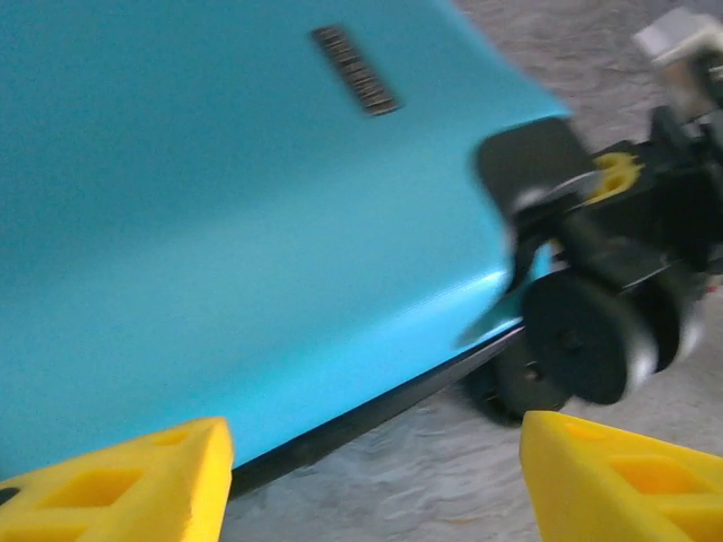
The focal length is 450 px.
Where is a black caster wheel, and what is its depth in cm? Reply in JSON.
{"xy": [591, 341], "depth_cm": 16.6}
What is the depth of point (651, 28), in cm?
21.5
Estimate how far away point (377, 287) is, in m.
0.137
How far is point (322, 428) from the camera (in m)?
0.183
